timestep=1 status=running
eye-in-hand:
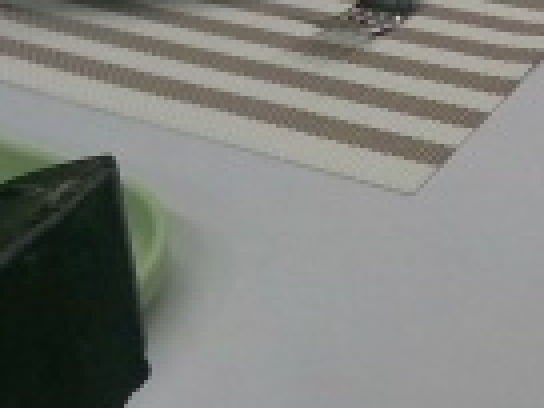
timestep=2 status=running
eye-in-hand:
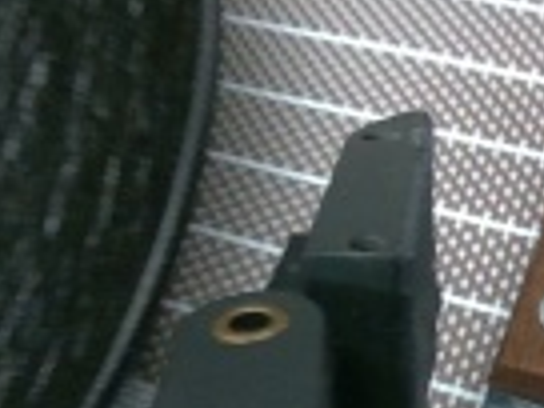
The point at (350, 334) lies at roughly 76 millimetres from the camera.
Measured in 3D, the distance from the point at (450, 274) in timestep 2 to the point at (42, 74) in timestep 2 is 74 millimetres.
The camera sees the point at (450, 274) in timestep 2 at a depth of 127 millimetres.
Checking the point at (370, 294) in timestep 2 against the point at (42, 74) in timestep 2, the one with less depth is the point at (370, 294) in timestep 2.
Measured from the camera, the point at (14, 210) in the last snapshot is 144 millimetres away.
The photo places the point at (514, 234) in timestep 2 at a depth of 126 millimetres.
